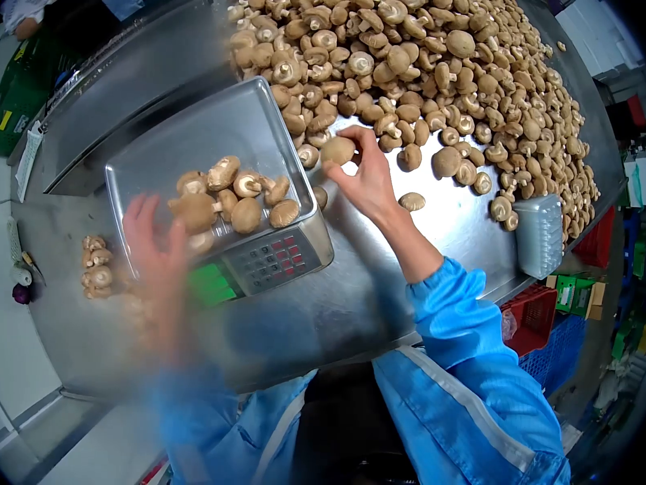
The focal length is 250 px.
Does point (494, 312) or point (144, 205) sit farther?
point (494, 312)

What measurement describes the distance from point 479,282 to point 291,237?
28.8cm

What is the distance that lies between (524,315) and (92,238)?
88.88 inches

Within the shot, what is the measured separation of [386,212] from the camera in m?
0.31

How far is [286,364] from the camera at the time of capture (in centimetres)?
51.1

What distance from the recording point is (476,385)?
0.20 m

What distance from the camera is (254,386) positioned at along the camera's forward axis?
1.747 ft

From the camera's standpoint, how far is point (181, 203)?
26.9 centimetres

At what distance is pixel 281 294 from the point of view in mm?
463

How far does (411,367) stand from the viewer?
27.5 cm

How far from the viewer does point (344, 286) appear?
0.47 m

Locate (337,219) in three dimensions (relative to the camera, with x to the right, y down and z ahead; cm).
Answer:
(2.8, -4.3, 46.4)

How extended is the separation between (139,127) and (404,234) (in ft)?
1.52

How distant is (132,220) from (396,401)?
37.3 cm

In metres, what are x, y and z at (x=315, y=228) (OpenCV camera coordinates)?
(-0.012, -0.022, 0.400)

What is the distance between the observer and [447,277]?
287 millimetres

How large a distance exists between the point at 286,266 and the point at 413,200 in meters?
0.25

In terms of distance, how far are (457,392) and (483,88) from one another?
51.8 centimetres

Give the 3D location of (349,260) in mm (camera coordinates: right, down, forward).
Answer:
(49, 34, 470)

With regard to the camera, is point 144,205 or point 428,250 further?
point 428,250
